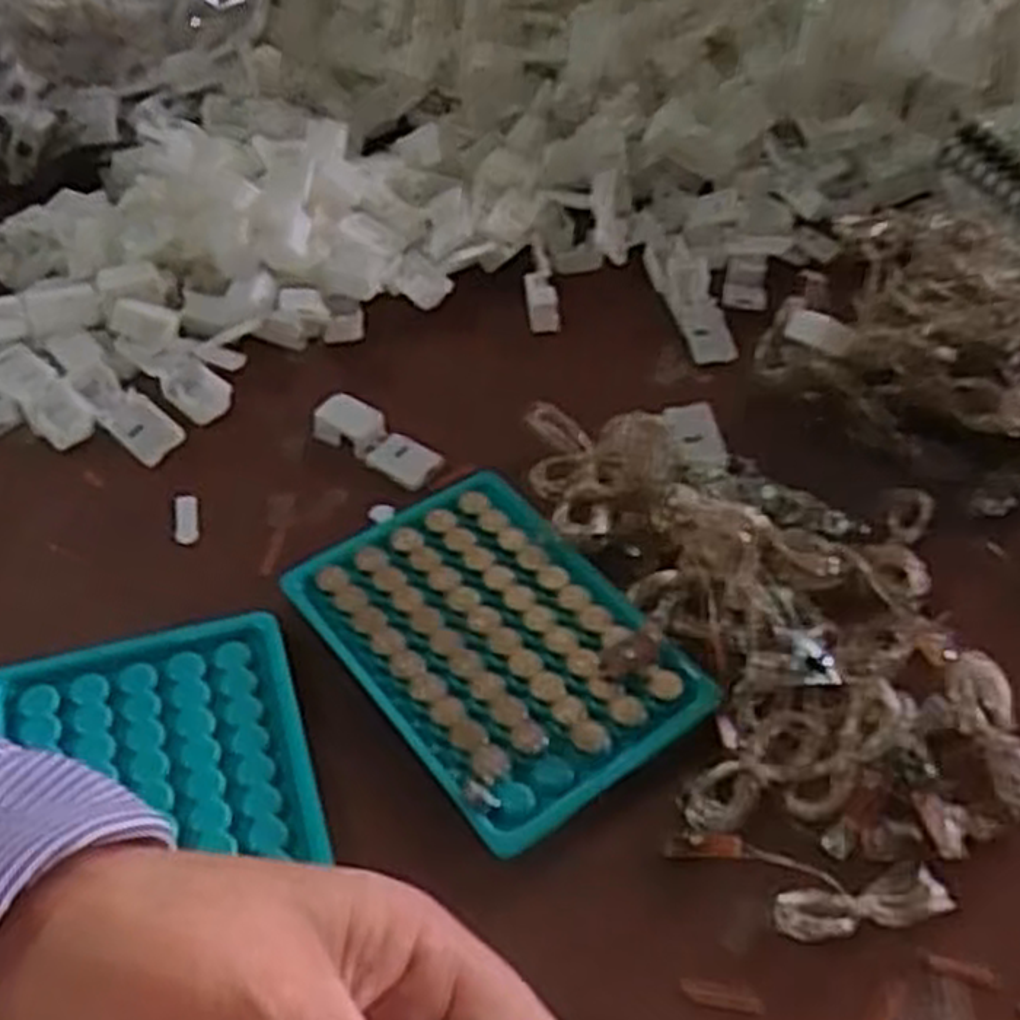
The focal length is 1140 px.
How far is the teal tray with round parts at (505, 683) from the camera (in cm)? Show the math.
Edge pixels: (398, 514), (616, 784)
True size: about 12.0 cm
Size in the image = sqrt((616 - 398)^2 + (784 - 514)^2) = 347 px
Distance from the camera = focal length * true size / size in the image = 1140 * 12.0 / 347 = 39.4 cm
